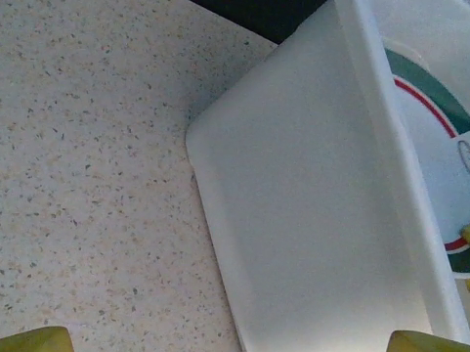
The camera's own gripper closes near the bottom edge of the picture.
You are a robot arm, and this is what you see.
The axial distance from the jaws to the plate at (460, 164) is 251 mm.
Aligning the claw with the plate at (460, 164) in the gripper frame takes 204 mm to the right and 42 mm down.
